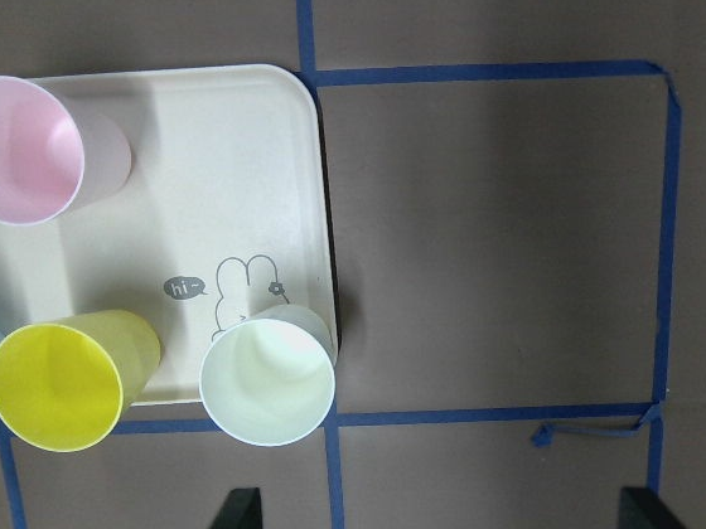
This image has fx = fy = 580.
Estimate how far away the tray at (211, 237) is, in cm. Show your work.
True span ≈ 22.5 cm
Edges: (150, 72), (170, 401)
Apparent span = sqrt((170 - 150)^2 + (401 - 72)^2) = 330 px
Distance = focal length * true span / apparent span = 580 * 22.5 / 330 = 39.5 cm
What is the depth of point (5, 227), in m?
0.39
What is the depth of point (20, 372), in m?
0.34
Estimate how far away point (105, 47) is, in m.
0.37
